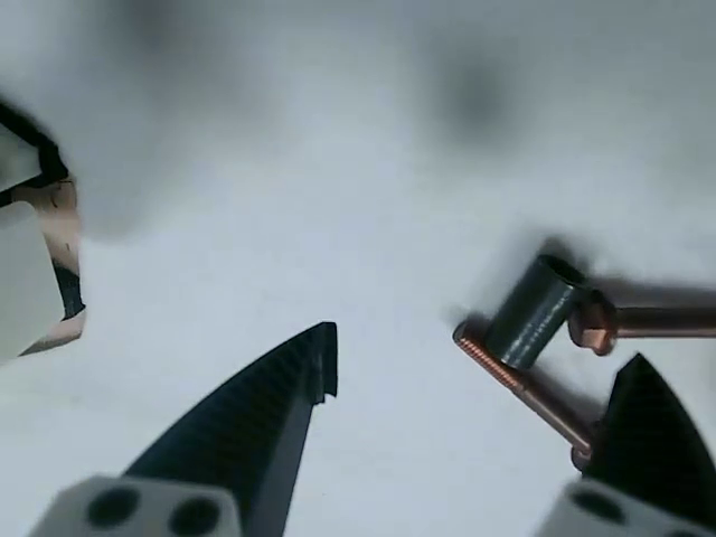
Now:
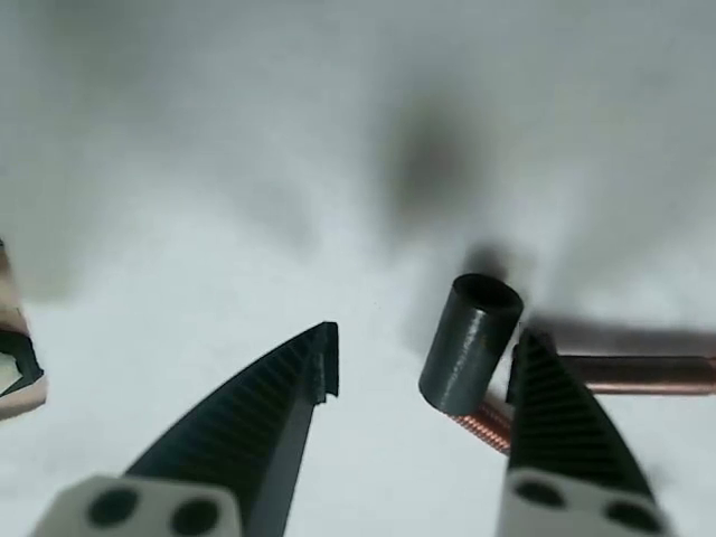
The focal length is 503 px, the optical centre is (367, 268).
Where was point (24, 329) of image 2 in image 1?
[71, 265]
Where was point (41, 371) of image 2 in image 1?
[83, 307]
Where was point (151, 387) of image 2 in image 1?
[192, 325]
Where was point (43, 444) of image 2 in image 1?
[67, 378]
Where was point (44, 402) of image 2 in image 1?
[79, 336]
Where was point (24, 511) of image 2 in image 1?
[29, 447]
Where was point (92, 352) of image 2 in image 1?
[140, 290]
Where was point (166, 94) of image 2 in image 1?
[259, 67]
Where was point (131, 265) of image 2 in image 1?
[196, 212]
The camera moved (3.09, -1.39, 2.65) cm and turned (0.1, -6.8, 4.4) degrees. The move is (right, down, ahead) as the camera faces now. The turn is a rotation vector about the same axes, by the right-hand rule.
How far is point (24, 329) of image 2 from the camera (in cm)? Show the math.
In image 1: (71, 265)
Lens distortion: small
Corrected for the turn = (71, 265) rotated by (-0.1, 6.8, -4.4) degrees = (147, 285)
Parallax in x = 147 - 24 = 123 px
Pixels from centre = 147 - 367 = -220 px
Depth = (focal length · move right - pixels from centre · move ahead) / parallax = (503 · 3.09 - (-220) · 2.65) / 123 = (1554.27 - (-583)) / 123 = 2137.27 / 123 = 17.4 cm
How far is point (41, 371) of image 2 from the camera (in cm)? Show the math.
In image 1: (83, 307)
Lens distortion: small
Corrected for the turn = (83, 307) rotated by (-0.1, 6.8, -4.4) degrees = (161, 324)
Parallax in x = 161 - 41 = 120 px
Pixels from centre = 161 - 367 = -206 px
Depth = (focal length · move right - pixels from centre · move ahead) / parallax = (503 · 3.09 - (-206) · 2.65) / 120 = (1554.27 - (-545.9)) / 120 = 2100.17 / 120 = 17.5 cm
